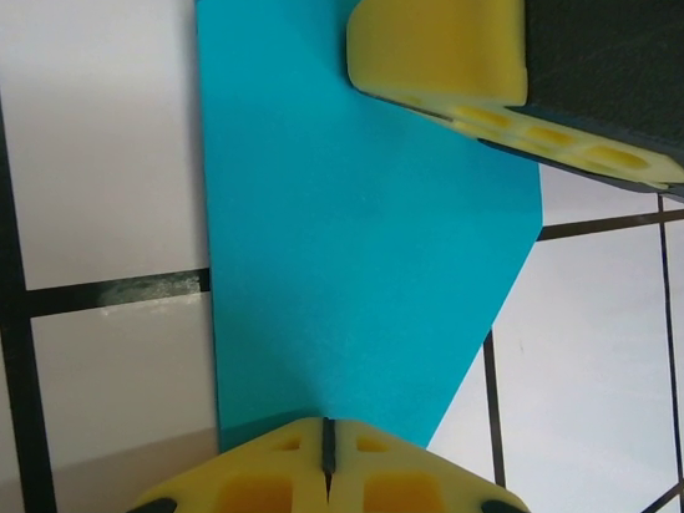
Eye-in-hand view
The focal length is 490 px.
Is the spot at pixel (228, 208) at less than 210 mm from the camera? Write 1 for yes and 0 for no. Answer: 1
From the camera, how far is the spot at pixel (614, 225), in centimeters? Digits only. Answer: 16.3
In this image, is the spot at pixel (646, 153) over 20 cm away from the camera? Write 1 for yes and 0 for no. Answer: 0
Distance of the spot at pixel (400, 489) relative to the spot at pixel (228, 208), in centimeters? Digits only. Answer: 5.4
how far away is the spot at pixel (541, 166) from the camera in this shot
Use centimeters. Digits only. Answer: 14.1
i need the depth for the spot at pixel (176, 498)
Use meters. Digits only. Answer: 0.063
